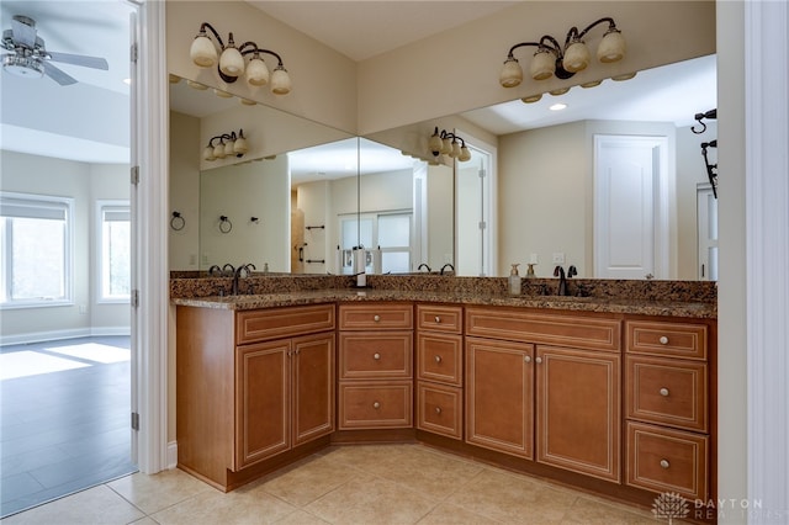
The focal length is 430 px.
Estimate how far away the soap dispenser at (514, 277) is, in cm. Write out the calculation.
Endpoints: (515, 263), (514, 296)
True size: about 19.9 cm
Apparent size = sqrt((515 - 514)^2 + (296 - 263)^2) = 33 px
Depth = focal length * true size / apparent size = 430 * 19.9 / 33 = 259.3 cm
